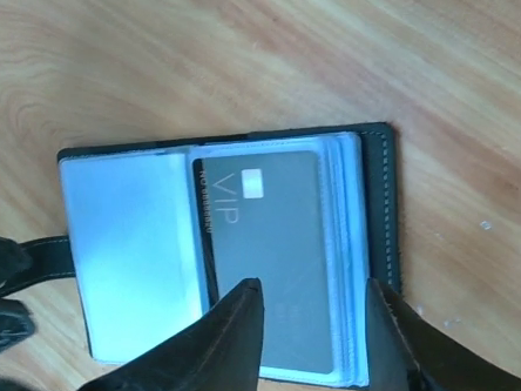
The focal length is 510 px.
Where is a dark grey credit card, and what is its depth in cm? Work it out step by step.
Position in the image: (257, 188)
Endpoints: (255, 154), (273, 366)
Apparent size = √((273 − 255)² + (366 − 154)²) = 213 px
Physical size ≈ 8.4 cm
Depth = focal length × physical size ÷ apparent size = 510 × 8.4 ÷ 213 = 20.1 cm
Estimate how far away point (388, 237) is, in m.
0.182
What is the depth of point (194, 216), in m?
0.205
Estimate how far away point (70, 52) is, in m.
0.225
